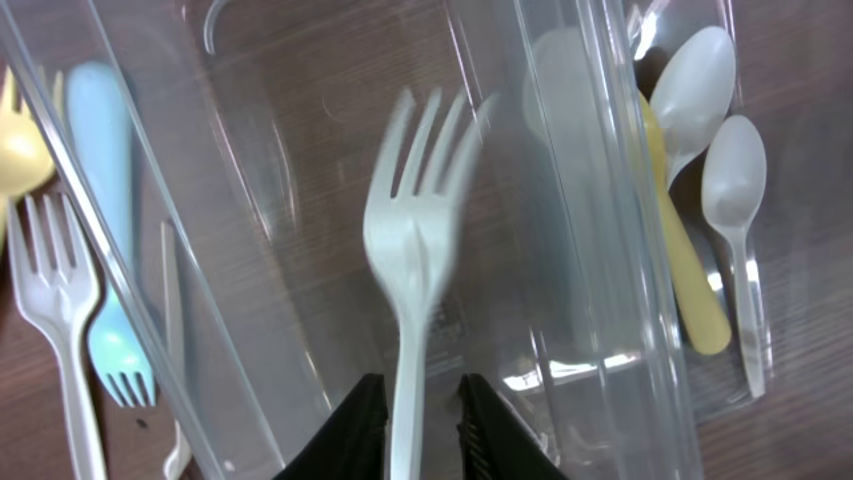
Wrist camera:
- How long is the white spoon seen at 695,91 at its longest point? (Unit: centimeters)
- about 6 centimeters
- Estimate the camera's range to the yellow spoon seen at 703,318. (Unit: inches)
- about 9 inches
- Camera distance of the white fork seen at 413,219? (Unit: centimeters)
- about 21 centimeters
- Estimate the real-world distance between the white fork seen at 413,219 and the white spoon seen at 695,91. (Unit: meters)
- about 0.15 meters
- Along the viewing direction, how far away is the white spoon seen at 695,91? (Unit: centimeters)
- about 20 centimeters
